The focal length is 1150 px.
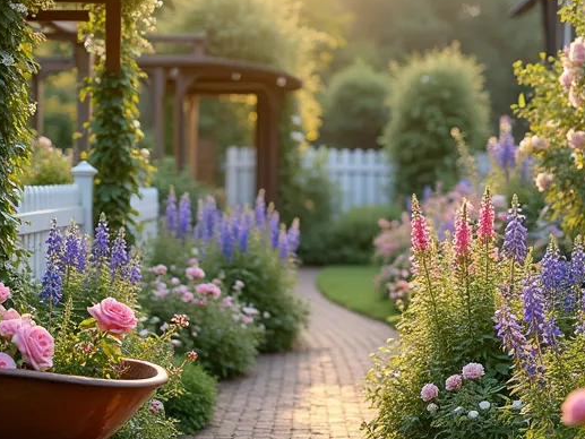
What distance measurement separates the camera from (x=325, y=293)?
52.4 feet

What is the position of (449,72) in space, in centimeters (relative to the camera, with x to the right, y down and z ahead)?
(296, -276, 2163)

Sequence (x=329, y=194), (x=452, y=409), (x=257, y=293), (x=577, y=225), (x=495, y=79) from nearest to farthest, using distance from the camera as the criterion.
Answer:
1. (x=452, y=409)
2. (x=577, y=225)
3. (x=257, y=293)
4. (x=329, y=194)
5. (x=495, y=79)

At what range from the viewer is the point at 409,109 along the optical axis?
21.8m

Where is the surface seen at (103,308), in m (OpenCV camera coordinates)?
(-0.75, 0.35, 4.56)

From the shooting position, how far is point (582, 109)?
819cm

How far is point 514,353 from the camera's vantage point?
5.02m

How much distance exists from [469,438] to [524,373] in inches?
23.3

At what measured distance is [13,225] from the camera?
5.79 metres

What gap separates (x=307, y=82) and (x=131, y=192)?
1480cm

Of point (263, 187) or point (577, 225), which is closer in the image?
point (577, 225)

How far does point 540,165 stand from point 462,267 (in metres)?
3.00

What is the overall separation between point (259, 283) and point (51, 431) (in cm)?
651

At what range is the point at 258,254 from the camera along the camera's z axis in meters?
10.8

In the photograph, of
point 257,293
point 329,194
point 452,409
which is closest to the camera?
point 452,409

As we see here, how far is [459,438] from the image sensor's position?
5.30 m

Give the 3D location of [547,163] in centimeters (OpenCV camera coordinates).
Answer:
(190, -42, 853)

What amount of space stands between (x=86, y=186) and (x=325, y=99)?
67.3 feet

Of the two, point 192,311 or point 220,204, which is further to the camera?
point 220,204

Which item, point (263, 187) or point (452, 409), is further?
point (263, 187)

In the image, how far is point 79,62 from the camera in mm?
11812

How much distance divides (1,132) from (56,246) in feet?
2.11

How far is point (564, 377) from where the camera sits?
464 centimetres
